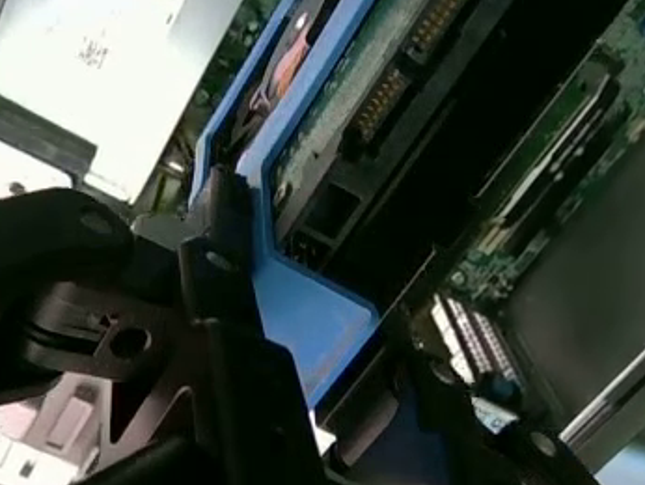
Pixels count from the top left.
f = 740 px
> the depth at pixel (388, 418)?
12.2 cm
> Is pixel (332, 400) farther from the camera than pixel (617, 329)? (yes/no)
no
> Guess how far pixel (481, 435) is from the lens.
11.0 cm
